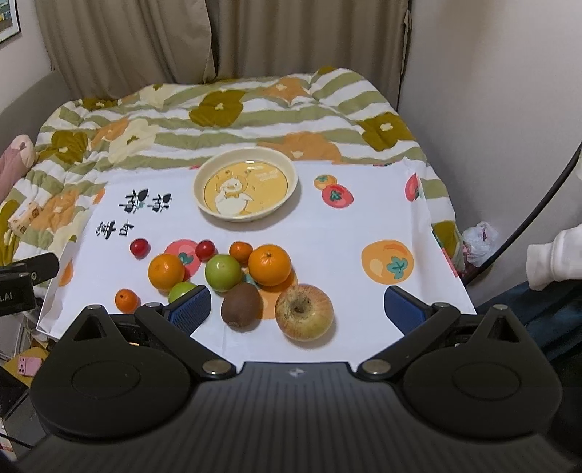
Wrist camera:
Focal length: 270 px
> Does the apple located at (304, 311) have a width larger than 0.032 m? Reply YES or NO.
YES
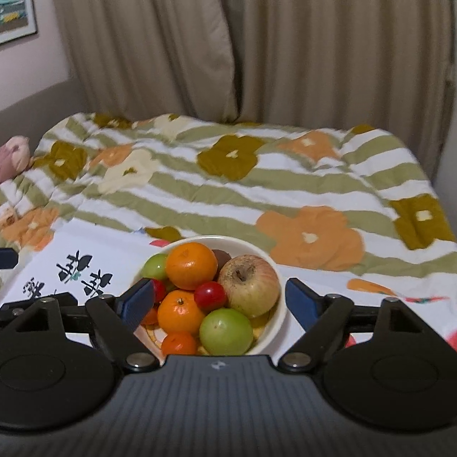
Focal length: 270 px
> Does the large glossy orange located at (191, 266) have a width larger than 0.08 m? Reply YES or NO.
NO
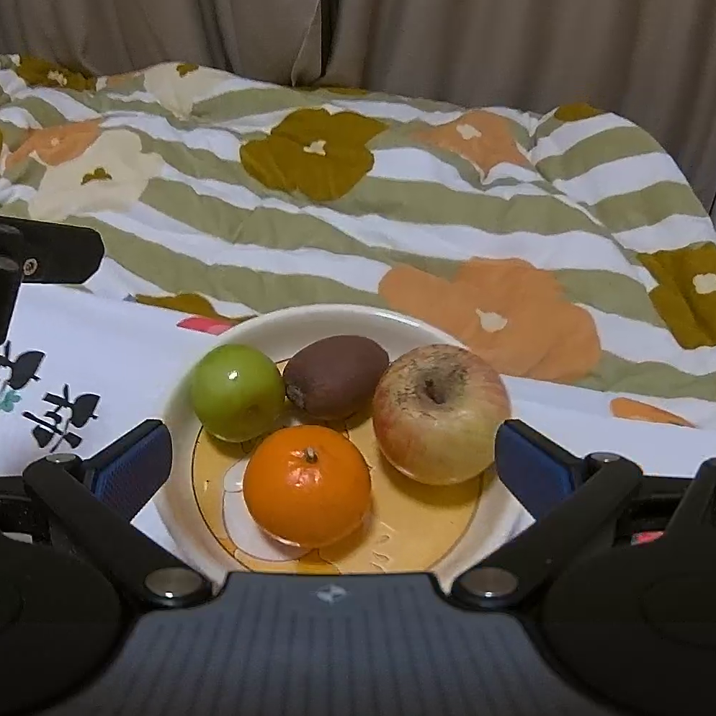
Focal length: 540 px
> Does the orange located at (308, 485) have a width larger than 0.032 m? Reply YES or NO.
YES
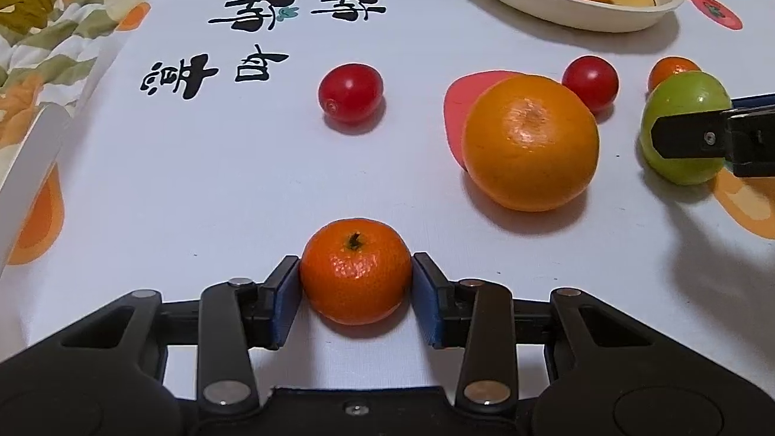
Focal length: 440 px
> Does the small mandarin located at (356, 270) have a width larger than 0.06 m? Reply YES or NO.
NO
